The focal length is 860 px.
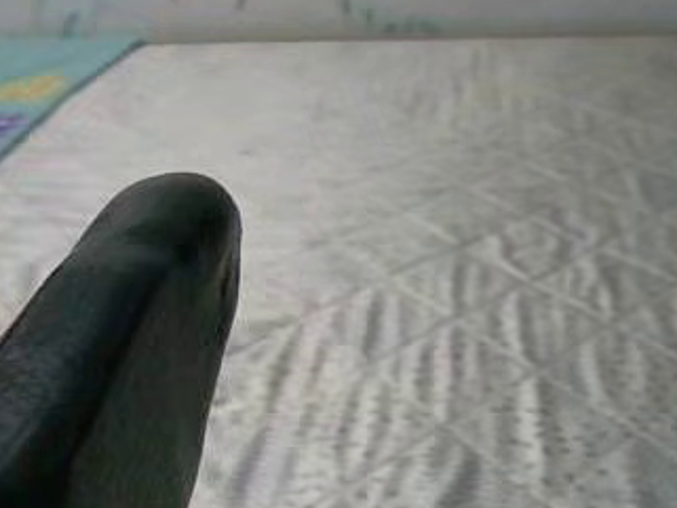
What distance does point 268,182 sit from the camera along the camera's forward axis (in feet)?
3.409

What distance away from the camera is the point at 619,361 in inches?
27.68

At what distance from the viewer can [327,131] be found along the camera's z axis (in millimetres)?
1144

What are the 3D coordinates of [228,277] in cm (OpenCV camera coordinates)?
(-1.2, 0.2, 10.2)

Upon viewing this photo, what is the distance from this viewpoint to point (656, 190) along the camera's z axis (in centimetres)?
93.0

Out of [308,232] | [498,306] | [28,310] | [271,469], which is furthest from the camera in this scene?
[308,232]

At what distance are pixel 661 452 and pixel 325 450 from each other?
9.72 inches

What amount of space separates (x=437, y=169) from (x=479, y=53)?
40.9cm

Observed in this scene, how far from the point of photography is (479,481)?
0.615 meters

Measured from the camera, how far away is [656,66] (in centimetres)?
123.7

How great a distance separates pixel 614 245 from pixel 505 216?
0.126m

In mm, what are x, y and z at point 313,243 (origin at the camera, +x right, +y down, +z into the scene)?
(-24, -13, 911)

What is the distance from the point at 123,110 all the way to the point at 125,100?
38 millimetres

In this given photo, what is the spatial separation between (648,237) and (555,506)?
0.369 metres

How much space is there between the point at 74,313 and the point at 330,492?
0.573 m

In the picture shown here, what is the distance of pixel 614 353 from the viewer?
714 mm

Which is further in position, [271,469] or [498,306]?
[498,306]

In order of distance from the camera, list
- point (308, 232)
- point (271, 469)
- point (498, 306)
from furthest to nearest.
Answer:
point (308, 232) > point (498, 306) > point (271, 469)

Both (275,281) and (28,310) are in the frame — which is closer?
(28,310)

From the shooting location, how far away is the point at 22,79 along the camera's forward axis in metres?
1.401

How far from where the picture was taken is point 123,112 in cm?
126.6

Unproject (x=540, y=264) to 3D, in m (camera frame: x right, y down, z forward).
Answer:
(0.201, 0.010, 0.834)

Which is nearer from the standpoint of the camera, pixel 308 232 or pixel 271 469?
pixel 271 469
